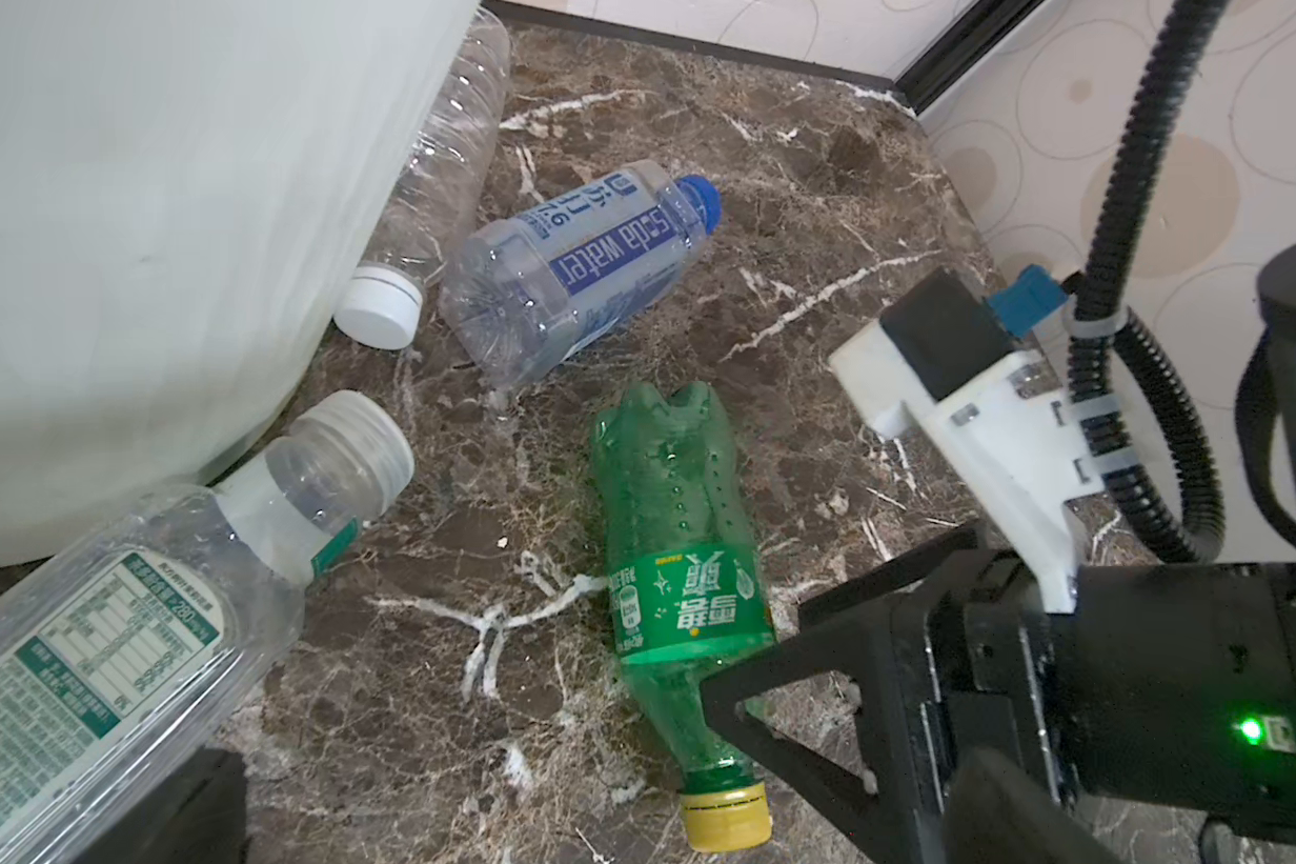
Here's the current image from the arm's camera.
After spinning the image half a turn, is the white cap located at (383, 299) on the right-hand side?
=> yes
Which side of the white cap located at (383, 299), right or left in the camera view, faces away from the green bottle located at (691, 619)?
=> left
